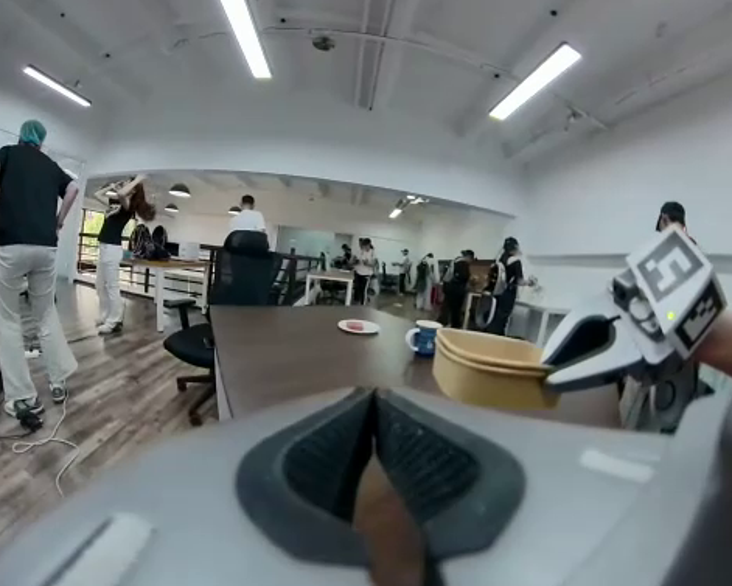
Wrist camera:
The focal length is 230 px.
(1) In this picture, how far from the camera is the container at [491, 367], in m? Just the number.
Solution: 0.20
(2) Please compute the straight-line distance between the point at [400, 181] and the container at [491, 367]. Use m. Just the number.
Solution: 3.53
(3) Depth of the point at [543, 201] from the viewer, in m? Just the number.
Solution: 3.17
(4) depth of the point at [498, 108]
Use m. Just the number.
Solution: 1.97
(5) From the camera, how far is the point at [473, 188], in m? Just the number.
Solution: 3.40
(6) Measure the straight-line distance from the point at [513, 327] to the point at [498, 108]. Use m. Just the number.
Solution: 3.56
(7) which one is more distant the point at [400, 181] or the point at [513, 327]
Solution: point at [513, 327]
